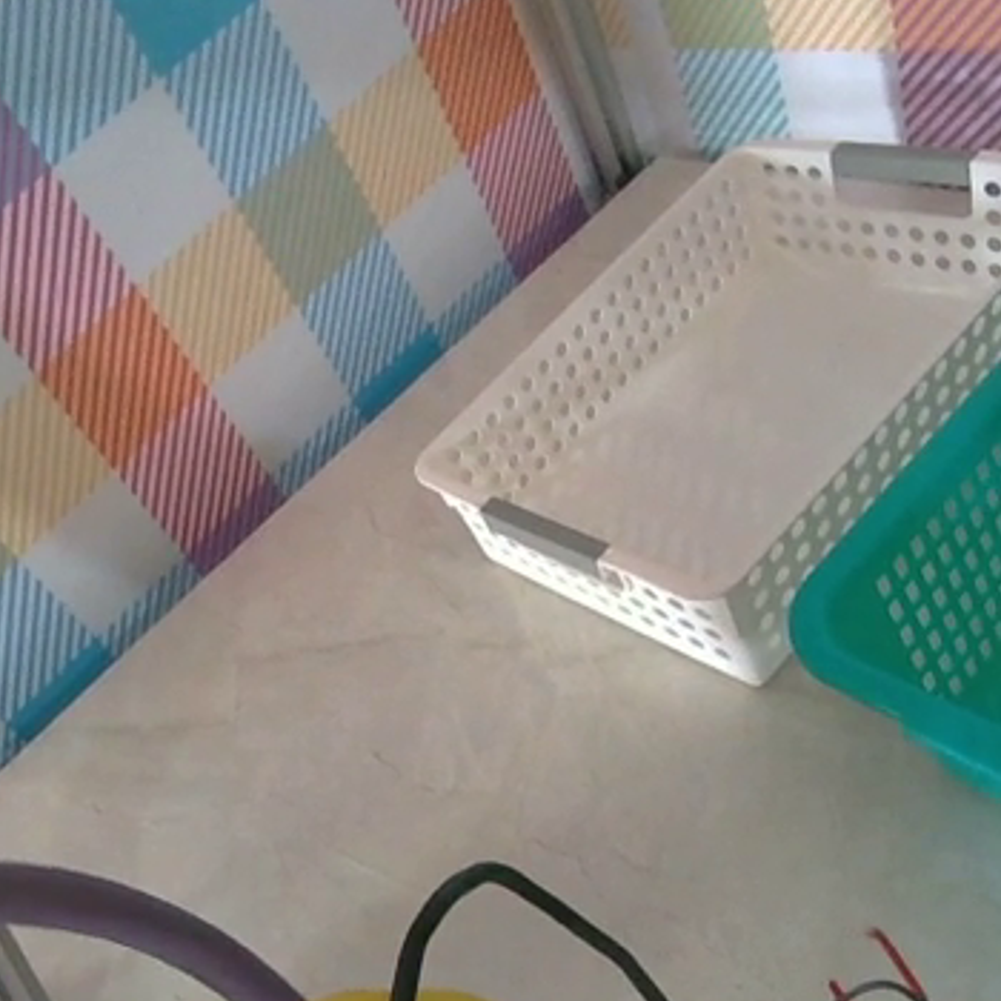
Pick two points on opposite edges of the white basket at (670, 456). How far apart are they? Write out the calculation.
Physical size: about 29.4 cm
Opposite edges: (573, 597), (906, 150)
Size in pixels = sqrt((906 - 573)^2 + (597 - 150)^2) = 557 px
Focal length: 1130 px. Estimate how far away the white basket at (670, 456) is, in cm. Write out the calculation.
Distance from the camera = focal length * physical size / size in pixels = 1130 * 29.4 / 557 = 59.6 cm
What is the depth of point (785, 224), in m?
0.666
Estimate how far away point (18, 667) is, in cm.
77.7
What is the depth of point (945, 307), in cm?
60.8
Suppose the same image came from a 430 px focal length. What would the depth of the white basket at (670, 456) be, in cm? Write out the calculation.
Distance from the camera = focal length * physical size / size in pixels = 430 * 29.4 / 557 = 22.7 cm
